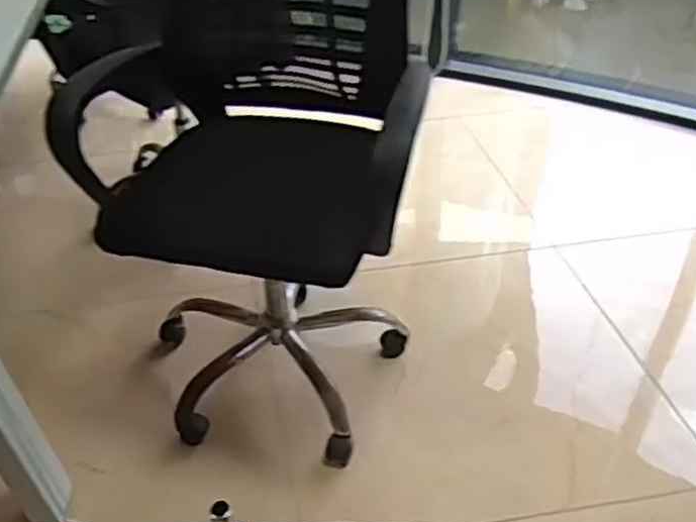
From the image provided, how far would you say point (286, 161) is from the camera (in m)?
1.305

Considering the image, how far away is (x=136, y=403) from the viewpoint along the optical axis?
66.21 inches

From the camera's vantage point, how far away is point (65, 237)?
2.221 meters

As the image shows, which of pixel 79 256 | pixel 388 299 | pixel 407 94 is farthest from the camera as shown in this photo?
pixel 79 256

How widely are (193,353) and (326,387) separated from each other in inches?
15.00

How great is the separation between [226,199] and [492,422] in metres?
0.749

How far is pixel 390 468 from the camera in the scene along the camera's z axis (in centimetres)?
151.2

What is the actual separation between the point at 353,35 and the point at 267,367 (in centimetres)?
68.9

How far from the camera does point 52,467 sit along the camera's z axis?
4.565 ft

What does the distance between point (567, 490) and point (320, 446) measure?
48.8 centimetres

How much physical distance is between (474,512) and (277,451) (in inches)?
16.04

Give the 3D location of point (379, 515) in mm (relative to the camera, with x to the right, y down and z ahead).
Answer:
(59, 485, 1424)

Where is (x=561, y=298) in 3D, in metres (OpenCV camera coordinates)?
(0.542, 0.102, 1.999)

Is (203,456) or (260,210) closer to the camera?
(260,210)

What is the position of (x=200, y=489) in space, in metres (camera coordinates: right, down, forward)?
(-0.293, 0.455, 1.476)

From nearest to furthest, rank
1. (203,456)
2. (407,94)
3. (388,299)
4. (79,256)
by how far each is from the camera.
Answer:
(407,94), (203,456), (388,299), (79,256)

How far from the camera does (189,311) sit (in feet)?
5.816

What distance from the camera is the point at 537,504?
4.713ft

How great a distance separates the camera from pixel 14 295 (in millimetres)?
1947

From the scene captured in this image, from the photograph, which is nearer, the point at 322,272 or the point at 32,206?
the point at 322,272

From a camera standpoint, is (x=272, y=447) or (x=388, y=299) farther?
(x=388, y=299)

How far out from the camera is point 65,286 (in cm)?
201.7

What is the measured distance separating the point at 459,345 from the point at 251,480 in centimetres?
60.6
